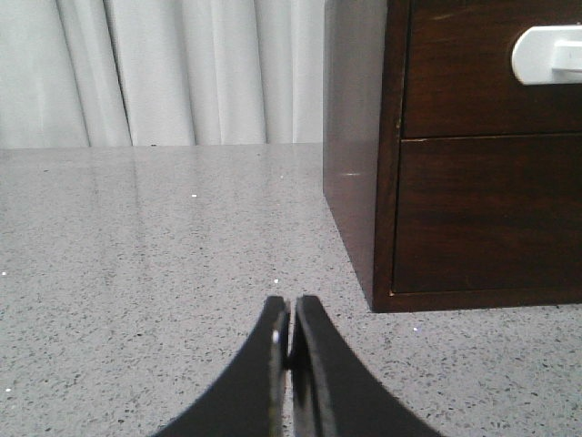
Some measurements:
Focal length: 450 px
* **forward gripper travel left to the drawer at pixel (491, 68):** 15.7 centimeters
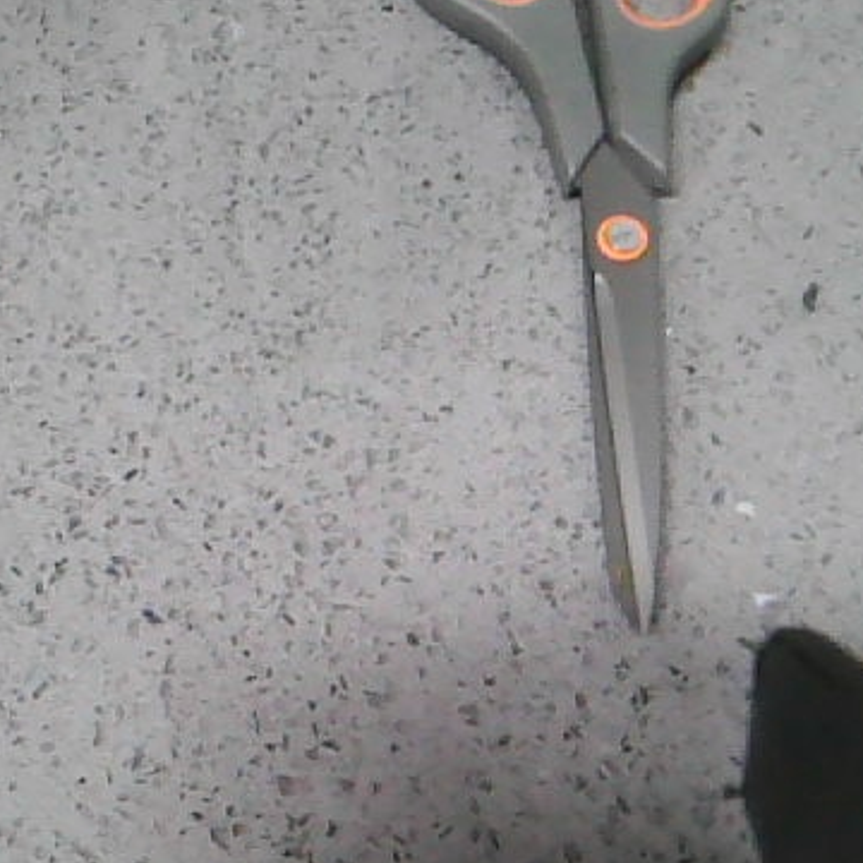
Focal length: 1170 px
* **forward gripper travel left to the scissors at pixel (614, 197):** 15.0 centimeters
